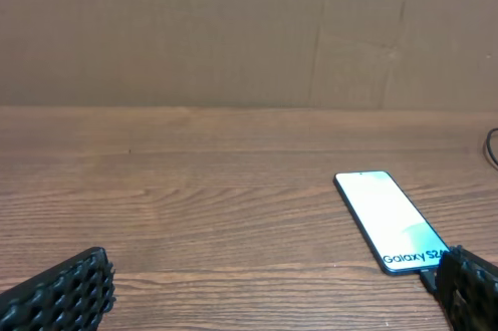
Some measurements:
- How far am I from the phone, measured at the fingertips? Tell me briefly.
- 271 millimeters, roughly.
